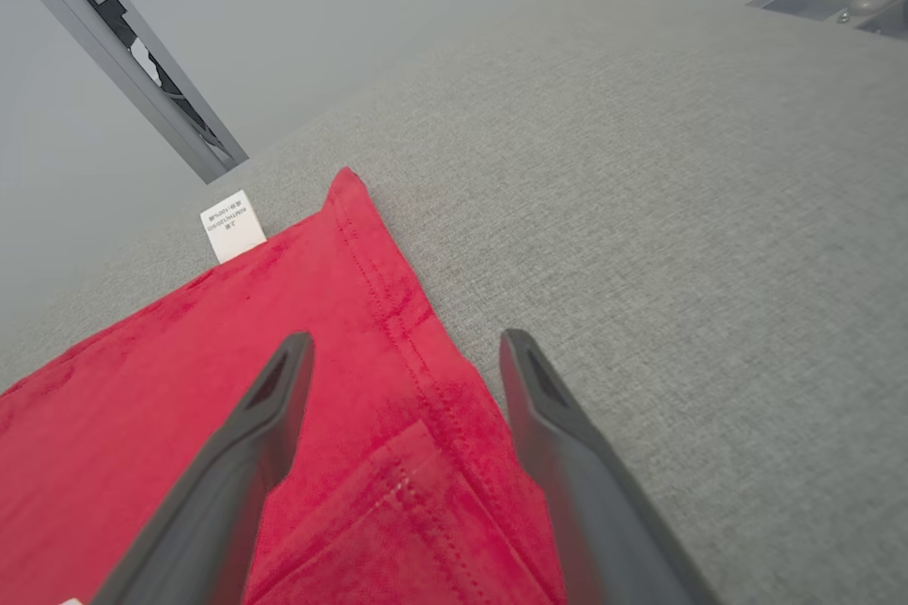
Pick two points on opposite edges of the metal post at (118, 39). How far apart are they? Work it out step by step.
Actual size ≈ 7.4 cm
Edges: (94, 60), (143, 18)
Size in the image = √((143 - 94)² + (60 - 18)²) = 65 px
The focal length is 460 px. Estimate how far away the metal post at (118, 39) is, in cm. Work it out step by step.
Depth = focal length · actual size / size in the image = 460 · 7.4 / 65 = 52.4 cm
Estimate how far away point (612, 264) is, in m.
0.149
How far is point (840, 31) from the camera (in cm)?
18.5
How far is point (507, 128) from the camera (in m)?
0.221
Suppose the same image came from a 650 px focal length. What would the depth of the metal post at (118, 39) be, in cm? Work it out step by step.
Depth = focal length · actual size / size in the image = 650 · 7.4 / 65 = 74.0 cm
